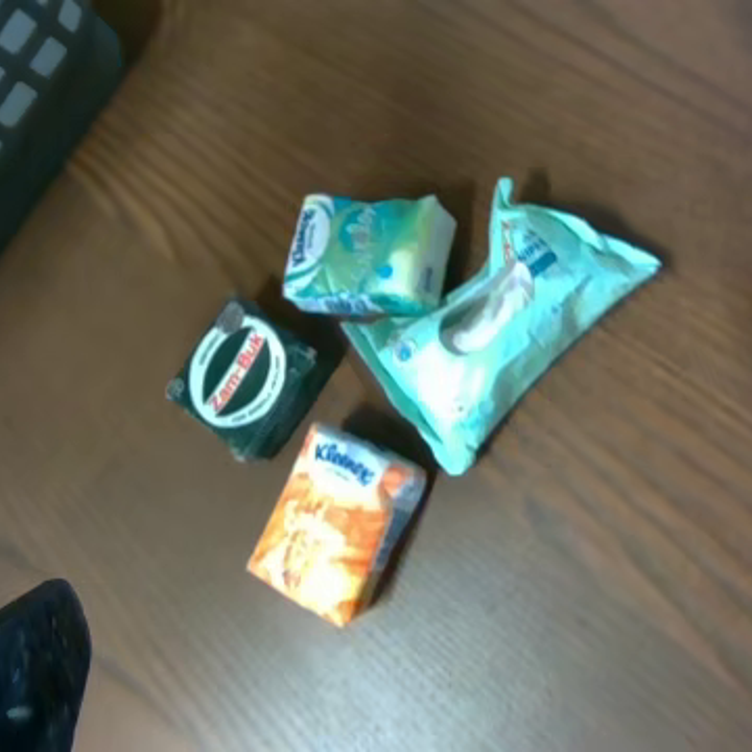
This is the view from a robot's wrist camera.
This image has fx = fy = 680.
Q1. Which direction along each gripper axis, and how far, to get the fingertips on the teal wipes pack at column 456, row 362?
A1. right by 1.7 cm, down by 4.0 cm, forward by 18.3 cm

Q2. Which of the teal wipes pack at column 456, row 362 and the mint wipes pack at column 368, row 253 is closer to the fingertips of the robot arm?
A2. the teal wipes pack

